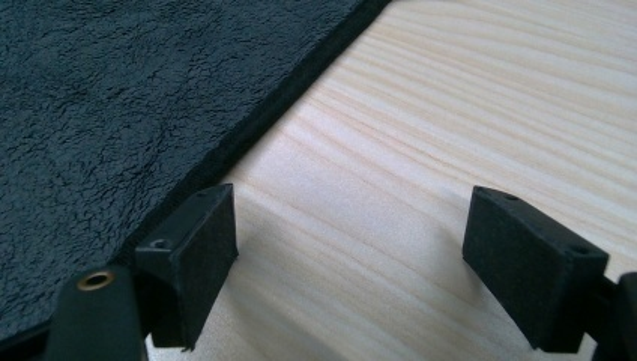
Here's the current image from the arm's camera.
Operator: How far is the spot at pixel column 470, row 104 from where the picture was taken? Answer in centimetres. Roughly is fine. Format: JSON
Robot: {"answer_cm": 13}
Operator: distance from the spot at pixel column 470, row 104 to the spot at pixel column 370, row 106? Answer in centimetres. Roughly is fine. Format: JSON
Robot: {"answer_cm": 4}
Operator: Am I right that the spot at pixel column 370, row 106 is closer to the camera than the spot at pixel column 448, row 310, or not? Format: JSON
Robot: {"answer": false}
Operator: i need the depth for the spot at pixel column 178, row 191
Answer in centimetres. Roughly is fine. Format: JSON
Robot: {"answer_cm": 11}
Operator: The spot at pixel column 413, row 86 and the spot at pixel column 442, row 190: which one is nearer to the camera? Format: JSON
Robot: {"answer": "spot at pixel column 442, row 190"}
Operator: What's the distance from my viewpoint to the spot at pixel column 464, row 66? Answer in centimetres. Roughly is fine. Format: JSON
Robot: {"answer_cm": 15}
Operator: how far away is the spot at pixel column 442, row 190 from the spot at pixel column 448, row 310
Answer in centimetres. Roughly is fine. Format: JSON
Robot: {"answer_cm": 4}
